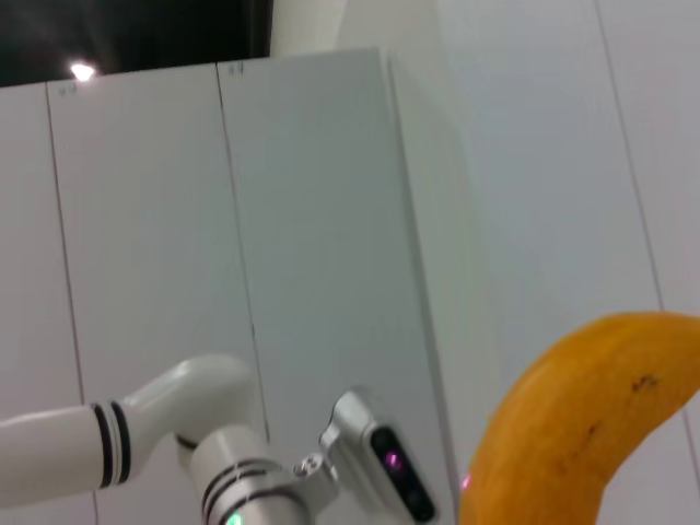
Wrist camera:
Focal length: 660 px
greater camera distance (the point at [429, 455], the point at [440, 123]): the point at [429, 455]
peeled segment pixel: not in this picture
